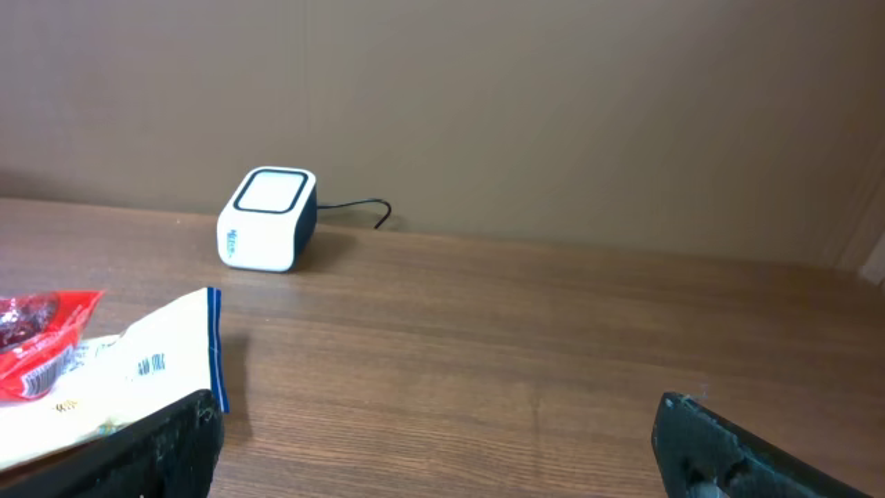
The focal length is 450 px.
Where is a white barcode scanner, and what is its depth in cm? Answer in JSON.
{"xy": [268, 215], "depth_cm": 50.0}
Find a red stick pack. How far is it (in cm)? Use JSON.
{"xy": [44, 318], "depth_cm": 31.4}
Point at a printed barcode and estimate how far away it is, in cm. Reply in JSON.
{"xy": [152, 364], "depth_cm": 30.0}
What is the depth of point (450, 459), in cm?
30.0
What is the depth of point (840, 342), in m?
0.453
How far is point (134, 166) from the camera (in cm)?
64.3
